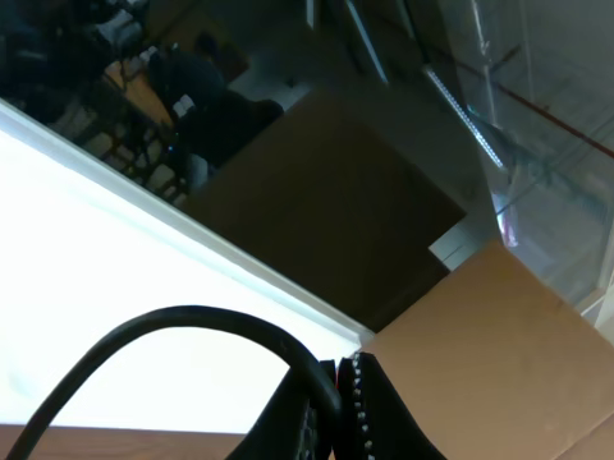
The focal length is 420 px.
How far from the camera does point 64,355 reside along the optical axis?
56.9 centimetres

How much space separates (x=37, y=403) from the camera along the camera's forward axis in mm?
607

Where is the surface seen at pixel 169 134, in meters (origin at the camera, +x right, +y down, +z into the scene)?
(-0.180, -0.126, 0.563)

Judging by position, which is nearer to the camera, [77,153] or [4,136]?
[4,136]

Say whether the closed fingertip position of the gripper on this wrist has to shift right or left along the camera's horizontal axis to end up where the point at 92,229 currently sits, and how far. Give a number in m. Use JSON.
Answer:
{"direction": "left", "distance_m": 0.234}

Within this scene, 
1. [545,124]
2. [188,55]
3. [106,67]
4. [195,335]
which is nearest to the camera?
[106,67]

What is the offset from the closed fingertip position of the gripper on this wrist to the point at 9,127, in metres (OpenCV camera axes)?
(-0.253, -0.120, 0.268)

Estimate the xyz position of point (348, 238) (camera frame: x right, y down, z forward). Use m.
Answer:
(0.092, 0.018, 0.902)

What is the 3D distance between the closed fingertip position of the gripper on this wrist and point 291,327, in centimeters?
73.6

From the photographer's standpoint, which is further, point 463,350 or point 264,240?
point 463,350

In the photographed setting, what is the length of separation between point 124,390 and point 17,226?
14.75 inches

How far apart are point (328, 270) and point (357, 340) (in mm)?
227

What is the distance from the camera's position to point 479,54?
32.75 inches

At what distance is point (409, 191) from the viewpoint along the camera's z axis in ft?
3.086

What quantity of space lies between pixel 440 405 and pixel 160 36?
849 mm

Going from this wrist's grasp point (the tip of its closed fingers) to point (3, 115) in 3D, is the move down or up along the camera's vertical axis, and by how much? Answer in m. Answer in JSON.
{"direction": "up", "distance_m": 0.129}

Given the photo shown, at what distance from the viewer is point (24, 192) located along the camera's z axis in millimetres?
399

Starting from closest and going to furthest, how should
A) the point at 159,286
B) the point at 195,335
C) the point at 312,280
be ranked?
1. the point at 159,286
2. the point at 195,335
3. the point at 312,280

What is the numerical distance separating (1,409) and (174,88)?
48.7 cm

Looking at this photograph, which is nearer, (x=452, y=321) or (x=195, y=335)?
(x=195, y=335)

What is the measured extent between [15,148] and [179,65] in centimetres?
21.8

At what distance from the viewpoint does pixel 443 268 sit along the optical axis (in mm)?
1127

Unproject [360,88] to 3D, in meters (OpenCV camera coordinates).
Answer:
(0.090, -0.236, 0.690)

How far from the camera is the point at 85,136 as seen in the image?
1.585 feet

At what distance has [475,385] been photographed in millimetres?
861

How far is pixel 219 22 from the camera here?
0.514 metres

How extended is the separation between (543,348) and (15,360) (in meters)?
0.907
